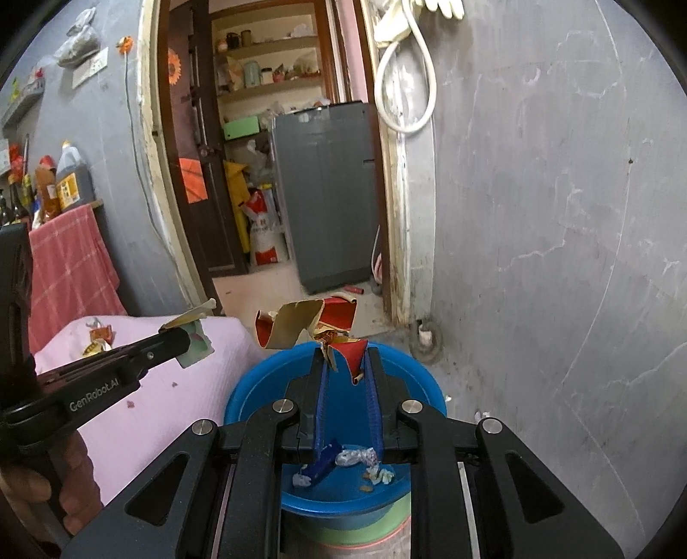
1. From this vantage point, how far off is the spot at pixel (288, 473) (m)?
0.40
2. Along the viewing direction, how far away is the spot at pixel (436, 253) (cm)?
86
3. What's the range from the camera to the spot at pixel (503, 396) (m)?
0.56
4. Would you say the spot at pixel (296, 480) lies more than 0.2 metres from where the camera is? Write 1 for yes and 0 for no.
1
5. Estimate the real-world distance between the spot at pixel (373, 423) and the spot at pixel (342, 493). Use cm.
46
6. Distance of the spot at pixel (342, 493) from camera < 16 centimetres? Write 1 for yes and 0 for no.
0
